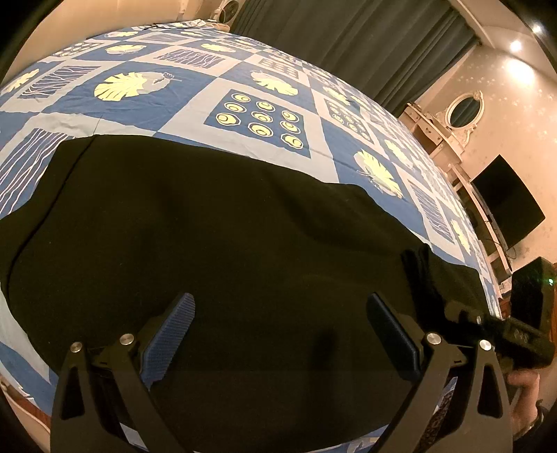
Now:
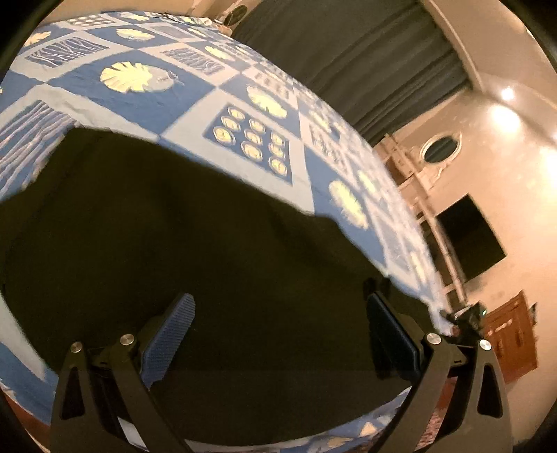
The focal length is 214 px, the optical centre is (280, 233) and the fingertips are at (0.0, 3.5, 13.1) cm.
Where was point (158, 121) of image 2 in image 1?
[156, 120]
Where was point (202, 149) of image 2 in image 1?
[204, 136]
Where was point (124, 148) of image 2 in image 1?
[117, 148]
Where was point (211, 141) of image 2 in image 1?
[214, 127]
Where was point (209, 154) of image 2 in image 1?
[211, 140]
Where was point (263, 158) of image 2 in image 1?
[274, 135]
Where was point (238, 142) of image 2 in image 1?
[245, 124]
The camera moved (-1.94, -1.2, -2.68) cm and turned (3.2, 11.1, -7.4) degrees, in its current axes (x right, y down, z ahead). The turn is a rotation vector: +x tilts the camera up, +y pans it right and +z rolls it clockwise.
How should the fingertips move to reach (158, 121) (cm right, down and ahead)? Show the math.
Match in image 1: (156, 120)
Lens distortion: noticeable, but triangulation still works here
Corrected for the turn = (156, 120) rotated by (-3.2, -11.1, 7.4) degrees = (116, 101)
Shift in x = 116 - 158 = -42 px
Pixels from centre = 116 - 280 = -164 px
Depth = (focal length * move right - pixels from centre * move ahead) / shift = (214 * (-1.94) - (-164) * (-2.68)) / (-42) = (-415.16 - 439.52) / (-42) = -854.68 / (-42) = 20.3 cm
Right of the camera ≈ -14.9 cm
Down from the camera ≈ -13.6 cm
From the fingertips = (right, down, depth) - fingertips = (-14.9, -13.6, 20.3) - (0.0, 3.5, 13.1) = (-14.9, -17.1, 7.2) cm
Between the fingers? no
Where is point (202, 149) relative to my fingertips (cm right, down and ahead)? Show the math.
Match in image 1: (204, 136)
Lens distortion: noticeable, but triangulation still works here
Corrected for the turn = (204, 136) rotated by (-3.2, -11.1, 7.4) degrees = (170, 130)
Shift in x = 170 - 202 = -32 px
Pixels from centre = 170 - 280 = -110 px
Depth = (focal length * move right - pixels from centre * move ahead) / shift = (214 * (-1.94) - (-110) * (-2.68)) / (-32) = (-415.16 - 294.8) / (-32) = -709.96 / (-32) = 22.2 cm
Right of the camera ≈ -9.0 cm
Down from the camera ≈ -9.7 cm
From the fingertips = (right, down, depth) - fingertips = (-9.0, -9.7, 22.2) - (0.0, 3.5, 13.1) = (-9.0, -13.2, 9.1) cm
Between the fingers? no
